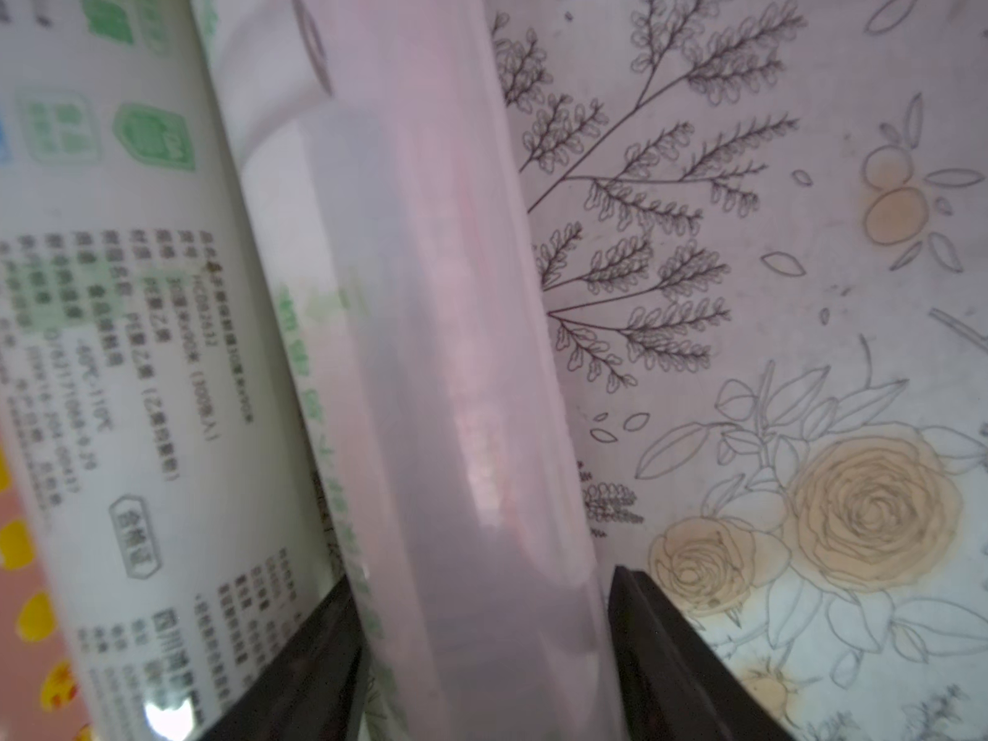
1. Tell me whether the inner white roll at column 96, row 321 is above or below the gripper axis in the wrist view, and how far. Use meters. Use signs: + is up.
+0.064
2. Which side would I find the inner white roll at column 96, row 321 on relative to my fingers, left or right?
left
